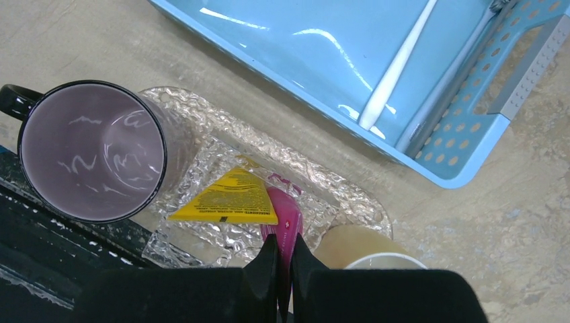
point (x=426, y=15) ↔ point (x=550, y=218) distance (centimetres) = 24.5
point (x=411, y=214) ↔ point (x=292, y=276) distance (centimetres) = 22.3
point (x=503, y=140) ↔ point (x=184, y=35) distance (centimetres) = 32.4
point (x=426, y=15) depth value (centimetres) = 26.7
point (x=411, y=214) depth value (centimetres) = 29.0
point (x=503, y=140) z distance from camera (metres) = 0.289
